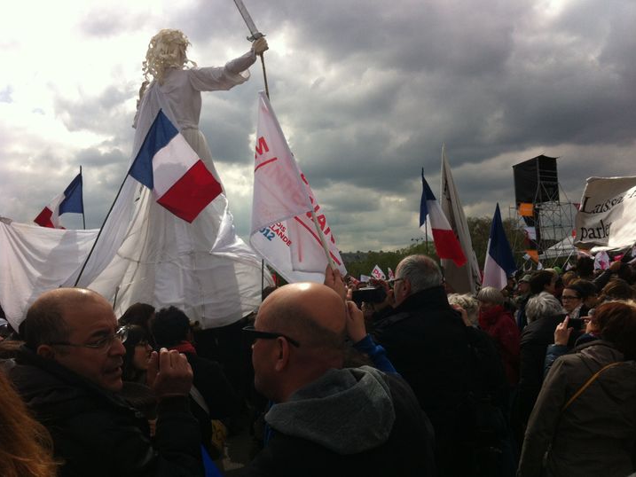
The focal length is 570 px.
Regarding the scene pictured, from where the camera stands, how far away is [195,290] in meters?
7.84

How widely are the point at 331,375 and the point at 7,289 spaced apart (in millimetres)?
7136

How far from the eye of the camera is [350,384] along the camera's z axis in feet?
5.64

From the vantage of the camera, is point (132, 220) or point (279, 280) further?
point (279, 280)

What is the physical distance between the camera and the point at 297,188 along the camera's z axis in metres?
4.91

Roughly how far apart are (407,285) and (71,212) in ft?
28.3

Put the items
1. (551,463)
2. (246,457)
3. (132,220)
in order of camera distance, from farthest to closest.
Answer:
(132,220)
(246,457)
(551,463)

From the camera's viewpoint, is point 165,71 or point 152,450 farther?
point 165,71

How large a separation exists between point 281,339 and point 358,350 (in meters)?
0.78

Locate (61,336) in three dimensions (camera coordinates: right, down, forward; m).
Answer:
(-0.97, 0.37, 2.16)

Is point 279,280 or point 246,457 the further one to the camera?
point 279,280

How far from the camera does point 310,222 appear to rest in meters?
5.13

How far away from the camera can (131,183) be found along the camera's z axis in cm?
664

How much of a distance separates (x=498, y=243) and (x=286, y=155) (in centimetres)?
504

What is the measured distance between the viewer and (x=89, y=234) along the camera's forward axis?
828cm

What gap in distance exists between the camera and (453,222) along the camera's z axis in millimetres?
7725

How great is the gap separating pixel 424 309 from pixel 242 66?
17.5 ft

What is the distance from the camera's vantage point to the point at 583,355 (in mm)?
3247

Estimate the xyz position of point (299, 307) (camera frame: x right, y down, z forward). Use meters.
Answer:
(-0.06, 0.22, 1.81)

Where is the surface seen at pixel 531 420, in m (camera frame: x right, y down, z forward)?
(1.24, 1.05, 3.29)

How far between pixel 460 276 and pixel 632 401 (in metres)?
4.14

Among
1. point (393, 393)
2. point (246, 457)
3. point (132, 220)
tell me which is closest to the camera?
point (393, 393)

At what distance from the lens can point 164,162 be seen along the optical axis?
6.21 m
